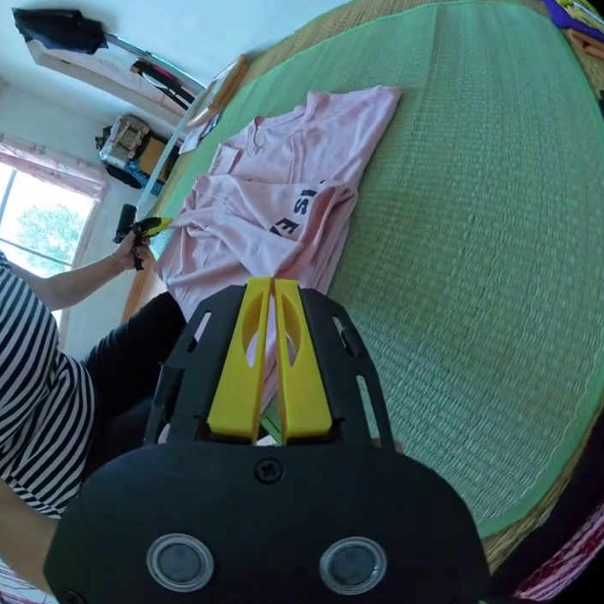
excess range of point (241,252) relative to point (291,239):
4 inches
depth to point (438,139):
10 inches
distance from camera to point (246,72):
40 inches
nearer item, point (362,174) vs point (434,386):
point (434,386)
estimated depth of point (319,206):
12 inches
